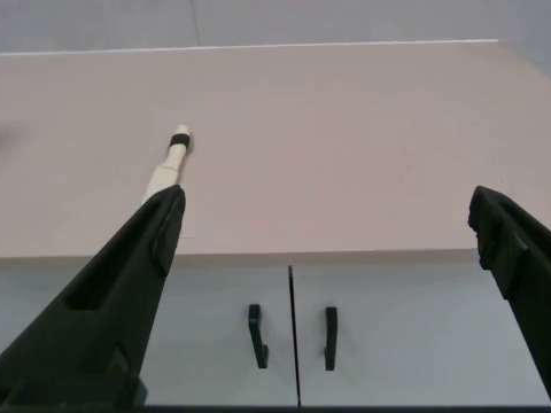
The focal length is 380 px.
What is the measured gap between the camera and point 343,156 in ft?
1.439

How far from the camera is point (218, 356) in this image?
1.469ft

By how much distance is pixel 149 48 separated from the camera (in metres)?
0.805

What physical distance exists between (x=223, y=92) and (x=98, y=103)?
18.6 centimetres

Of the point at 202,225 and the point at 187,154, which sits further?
the point at 187,154

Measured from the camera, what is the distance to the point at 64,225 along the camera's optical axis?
0.385 meters

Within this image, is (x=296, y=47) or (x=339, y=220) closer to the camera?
(x=339, y=220)

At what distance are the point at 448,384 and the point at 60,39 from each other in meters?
0.958

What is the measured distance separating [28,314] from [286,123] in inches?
14.40

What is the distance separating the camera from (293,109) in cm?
52.9

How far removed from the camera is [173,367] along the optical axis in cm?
47.4

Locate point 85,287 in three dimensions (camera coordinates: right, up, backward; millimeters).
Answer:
(-40, -17, -82)

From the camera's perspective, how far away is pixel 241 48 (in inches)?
28.70

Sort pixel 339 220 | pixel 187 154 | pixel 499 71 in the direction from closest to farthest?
1. pixel 339 220
2. pixel 187 154
3. pixel 499 71

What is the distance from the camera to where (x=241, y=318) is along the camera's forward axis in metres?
0.389

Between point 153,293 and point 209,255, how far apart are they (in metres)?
0.245

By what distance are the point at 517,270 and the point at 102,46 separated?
35.81 inches

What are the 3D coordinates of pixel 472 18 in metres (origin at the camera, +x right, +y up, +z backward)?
(0.402, 0.385, -0.733)

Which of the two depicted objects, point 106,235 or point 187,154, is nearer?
point 106,235

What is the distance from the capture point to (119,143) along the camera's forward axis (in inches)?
19.26

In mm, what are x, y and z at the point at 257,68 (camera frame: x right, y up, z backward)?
(-31, 239, -650)

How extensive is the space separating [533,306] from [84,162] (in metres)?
0.482

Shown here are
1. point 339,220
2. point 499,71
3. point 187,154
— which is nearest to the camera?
point 339,220
